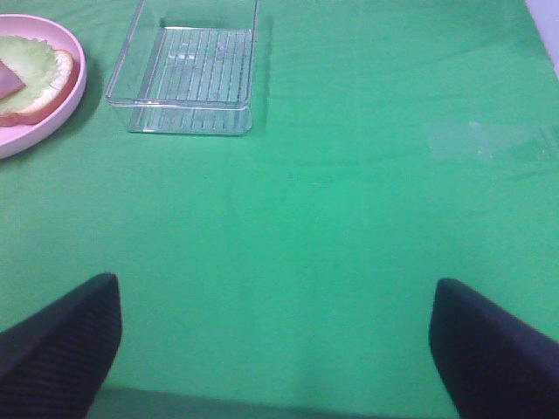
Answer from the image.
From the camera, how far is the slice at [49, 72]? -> 44.4 centimetres
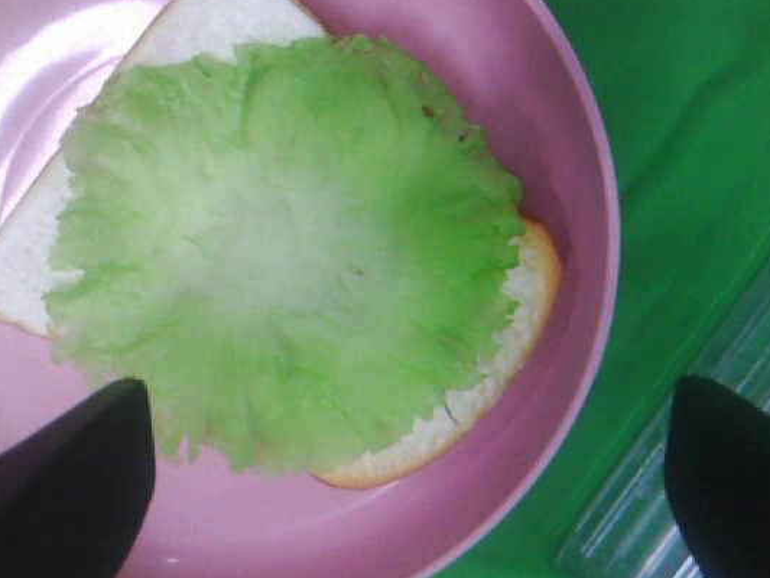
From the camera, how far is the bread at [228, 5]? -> 16.1 centimetres
